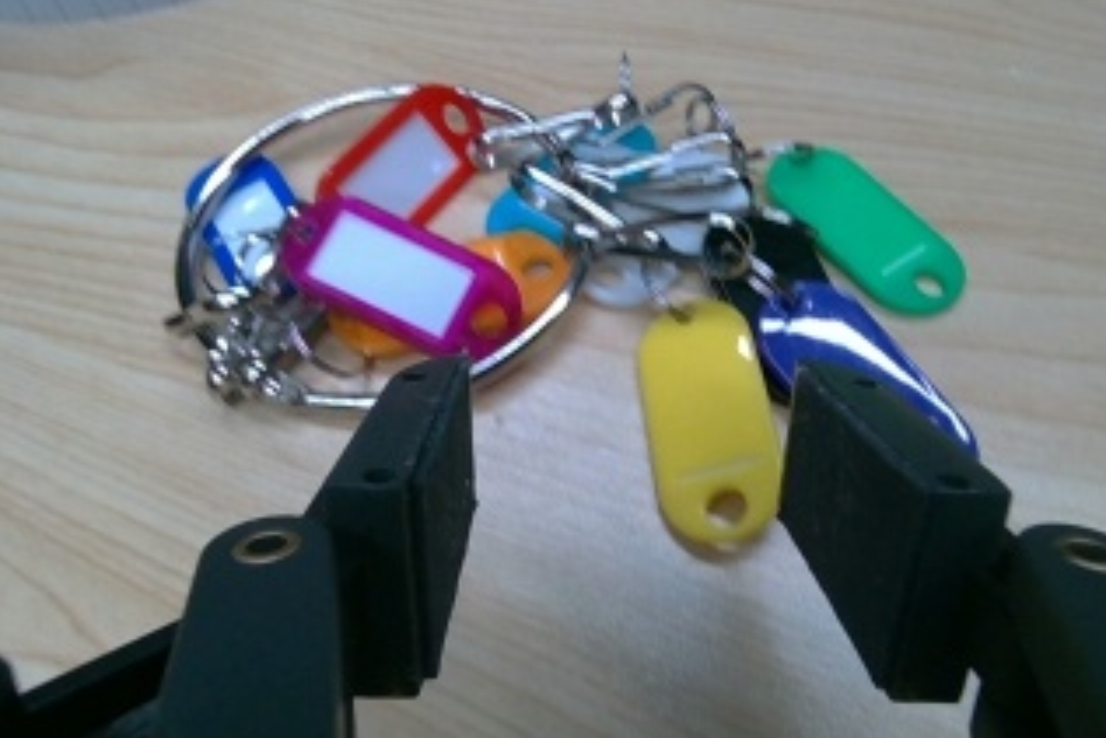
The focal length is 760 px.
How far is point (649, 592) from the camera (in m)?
0.125
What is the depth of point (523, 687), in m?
0.119
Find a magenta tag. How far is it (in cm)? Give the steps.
Pixel: (365, 260)
Edge pixels: (287, 226), (513, 331)
Apparent size = √((513 − 287)² + (331 − 226)²) = 249 px
Actual size ≈ 4.8 cm
Depth = focal length × actual size ÷ apparent size = 760 × 4.8 ÷ 249 = 14.7 cm
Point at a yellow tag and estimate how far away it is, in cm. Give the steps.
Pixel: (708, 410)
Edge pixels: (647, 436), (768, 415)
Apparent size = √((768 − 647)² + (436 − 415)²) = 123 px
Actual size ≈ 2.1 cm
Depth = focal length × actual size ÷ apparent size = 760 × 2.1 ÷ 123 = 13.0 cm
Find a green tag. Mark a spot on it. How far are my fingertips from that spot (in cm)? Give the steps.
Where the fingertips would meet: pixel (629, 435), depth ≈ 11.2 cm
Green tag: pixel (894, 253), depth ≈ 15.4 cm
Ahead = object depth − fingertip depth = 15.4 − 11.2 = 4.2 cm
Right of the fingertips ≈ 5.7 cm
Down from the fingertips ≈ -3.4 cm
Straight-line distance = √(ahead² + right² + down²) = √(4.2² + 5.7² + (-3.4)²) = 7.9 cm
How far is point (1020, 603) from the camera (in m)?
0.065
